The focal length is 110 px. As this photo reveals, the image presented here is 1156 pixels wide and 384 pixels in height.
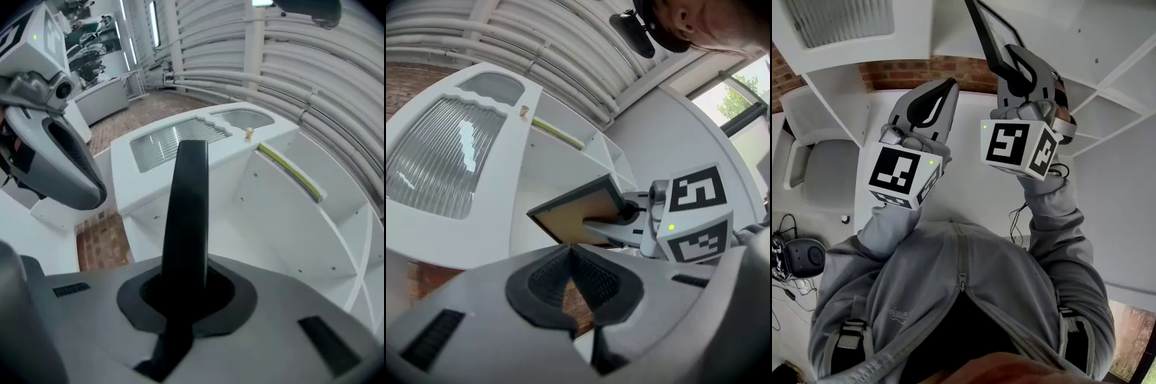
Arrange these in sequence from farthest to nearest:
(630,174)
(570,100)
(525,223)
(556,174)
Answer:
(570,100), (630,174), (556,174), (525,223)

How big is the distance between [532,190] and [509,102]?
33.5 centimetres

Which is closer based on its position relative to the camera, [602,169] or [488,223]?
[488,223]

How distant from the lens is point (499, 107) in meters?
0.193

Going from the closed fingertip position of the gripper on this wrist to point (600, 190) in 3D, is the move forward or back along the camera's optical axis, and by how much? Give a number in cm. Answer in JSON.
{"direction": "forward", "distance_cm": 3.4}

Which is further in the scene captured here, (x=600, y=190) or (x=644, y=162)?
(x=644, y=162)

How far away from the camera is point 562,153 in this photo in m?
0.373

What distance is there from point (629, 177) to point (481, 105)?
81.7 centimetres

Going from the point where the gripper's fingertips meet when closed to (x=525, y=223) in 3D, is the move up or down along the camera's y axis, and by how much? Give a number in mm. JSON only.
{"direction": "down", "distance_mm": 68}

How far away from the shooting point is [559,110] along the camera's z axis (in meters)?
0.502

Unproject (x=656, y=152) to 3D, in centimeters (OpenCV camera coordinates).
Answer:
(76.8, -37.7, 94.6)

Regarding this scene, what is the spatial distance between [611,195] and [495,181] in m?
0.168

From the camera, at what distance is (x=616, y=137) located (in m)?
1.351

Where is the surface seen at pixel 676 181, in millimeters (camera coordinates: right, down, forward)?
(114, -12, 109)

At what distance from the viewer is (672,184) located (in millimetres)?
110

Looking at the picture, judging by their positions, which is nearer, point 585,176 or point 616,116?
point 585,176

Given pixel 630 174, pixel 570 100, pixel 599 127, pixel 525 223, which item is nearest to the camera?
pixel 525 223

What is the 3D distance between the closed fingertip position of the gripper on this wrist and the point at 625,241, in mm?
61

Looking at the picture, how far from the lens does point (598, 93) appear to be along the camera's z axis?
88.7cm

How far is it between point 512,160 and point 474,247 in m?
0.148

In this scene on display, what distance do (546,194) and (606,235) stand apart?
1.309 ft

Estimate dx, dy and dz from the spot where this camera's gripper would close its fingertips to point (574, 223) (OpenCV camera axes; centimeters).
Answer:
(-0.8, 0.7, 9.7)

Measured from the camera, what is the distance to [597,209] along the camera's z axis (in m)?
0.167

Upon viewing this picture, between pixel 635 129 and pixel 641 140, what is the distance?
194mm

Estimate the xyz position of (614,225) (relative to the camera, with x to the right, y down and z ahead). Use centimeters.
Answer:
(5.1, 4.7, 15.2)

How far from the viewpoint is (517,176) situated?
17.5 centimetres

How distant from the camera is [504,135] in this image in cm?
18.2
